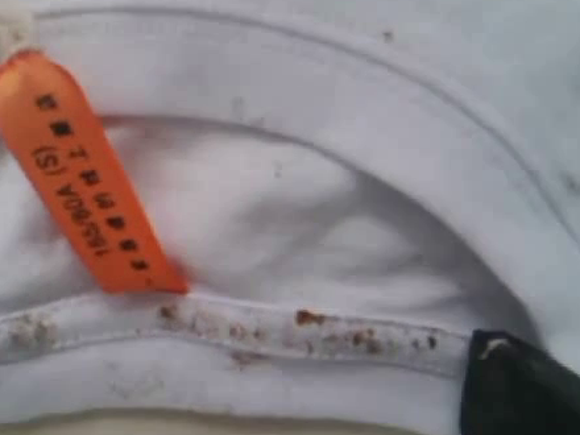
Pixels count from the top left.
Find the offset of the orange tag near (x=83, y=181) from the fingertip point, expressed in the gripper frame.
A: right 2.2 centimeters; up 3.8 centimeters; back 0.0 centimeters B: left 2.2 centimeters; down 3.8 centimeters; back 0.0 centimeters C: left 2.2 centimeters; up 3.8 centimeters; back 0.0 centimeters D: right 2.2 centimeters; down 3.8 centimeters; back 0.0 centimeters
C
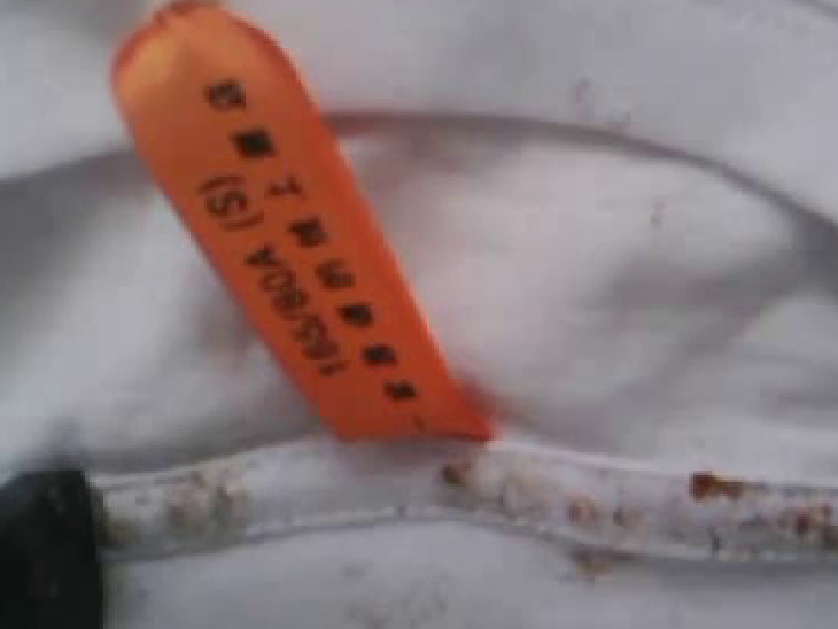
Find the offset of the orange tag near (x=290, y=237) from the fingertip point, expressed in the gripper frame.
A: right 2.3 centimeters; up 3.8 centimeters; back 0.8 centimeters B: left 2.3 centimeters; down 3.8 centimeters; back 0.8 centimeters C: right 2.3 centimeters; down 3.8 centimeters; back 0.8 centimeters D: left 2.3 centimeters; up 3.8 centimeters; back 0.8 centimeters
D
